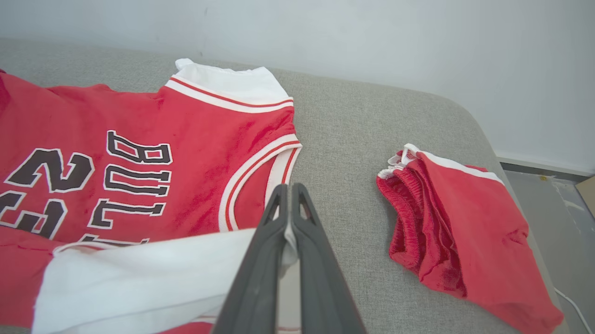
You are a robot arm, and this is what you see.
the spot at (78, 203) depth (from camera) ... 19.2cm.
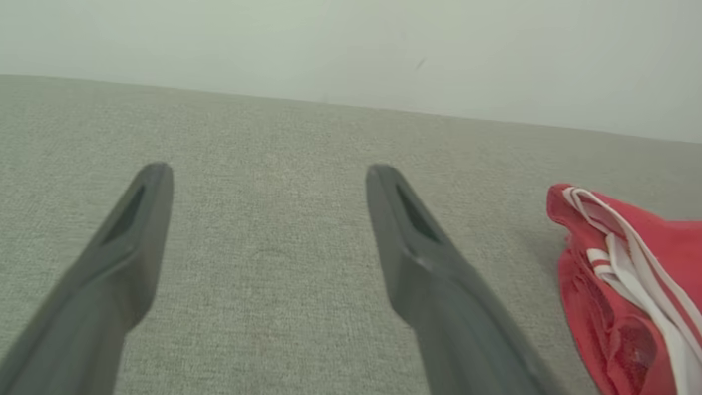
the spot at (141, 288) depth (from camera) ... 8.3cm.
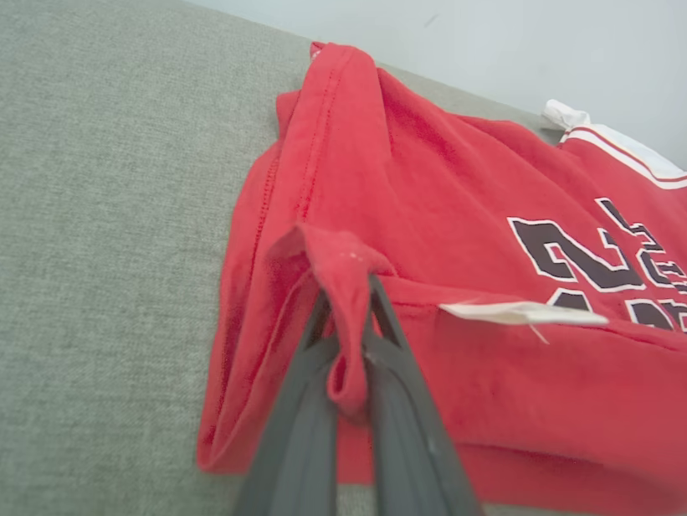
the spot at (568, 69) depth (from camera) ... 55.9cm.
